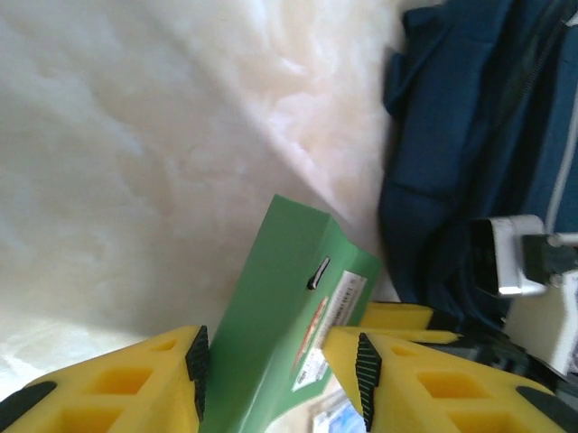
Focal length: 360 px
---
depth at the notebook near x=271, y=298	9.0 centimeters
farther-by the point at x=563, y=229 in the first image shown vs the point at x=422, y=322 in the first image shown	8.2 centimeters
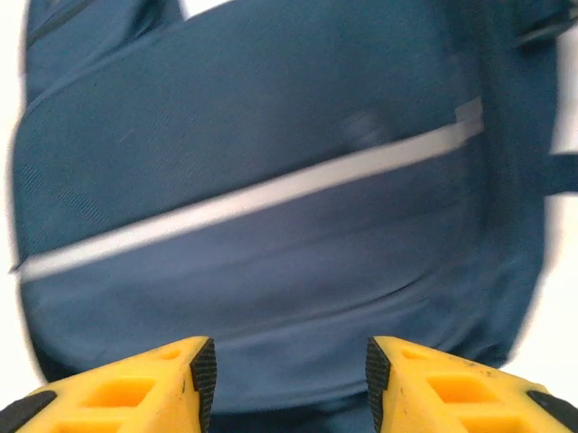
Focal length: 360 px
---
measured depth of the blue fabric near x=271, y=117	18.4 centimeters
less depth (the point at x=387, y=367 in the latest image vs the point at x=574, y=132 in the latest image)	The point at x=387, y=367 in the latest image
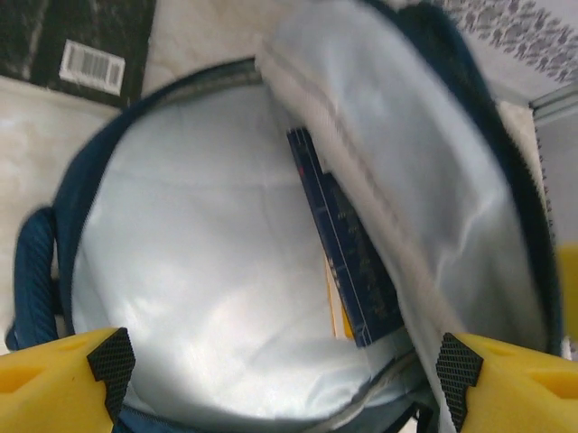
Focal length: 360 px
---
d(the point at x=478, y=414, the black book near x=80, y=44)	30.8 centimeters
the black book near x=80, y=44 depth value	25.2 centimeters
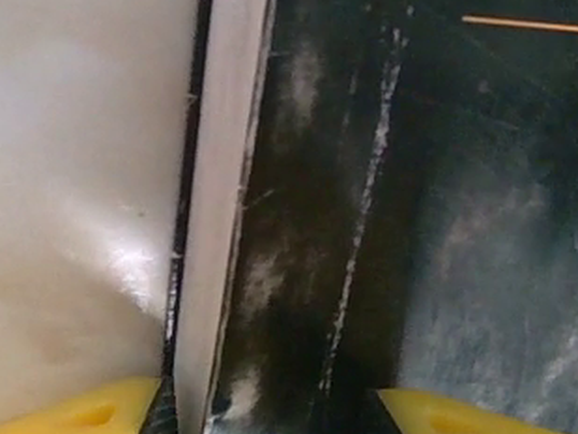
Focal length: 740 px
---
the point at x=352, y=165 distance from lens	7.3 centimeters
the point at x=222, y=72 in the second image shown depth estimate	19.2 centimeters
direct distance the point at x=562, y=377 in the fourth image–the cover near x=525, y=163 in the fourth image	3.6 centimeters
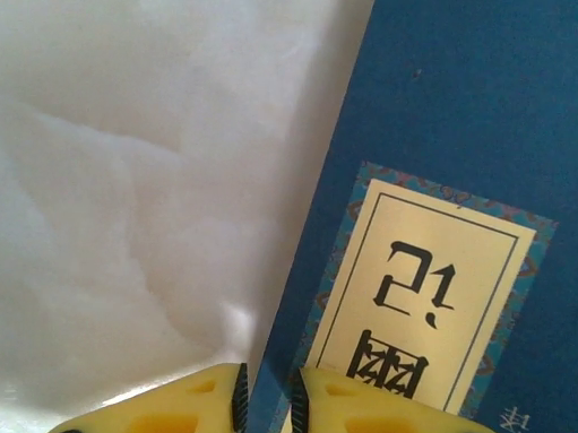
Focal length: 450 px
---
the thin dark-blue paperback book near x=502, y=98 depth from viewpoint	7.3 centimeters
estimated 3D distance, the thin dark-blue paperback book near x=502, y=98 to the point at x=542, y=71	0.7 centimeters
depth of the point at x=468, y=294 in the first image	24.4 centimeters
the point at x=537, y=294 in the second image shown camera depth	20.1 centimeters
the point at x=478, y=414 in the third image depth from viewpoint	7.7 centimeters
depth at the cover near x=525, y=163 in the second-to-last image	8.0 centimeters
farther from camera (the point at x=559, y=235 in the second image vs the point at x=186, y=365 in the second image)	The point at x=559, y=235 in the second image
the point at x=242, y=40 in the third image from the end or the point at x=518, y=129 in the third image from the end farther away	The point at x=518, y=129 in the third image from the end
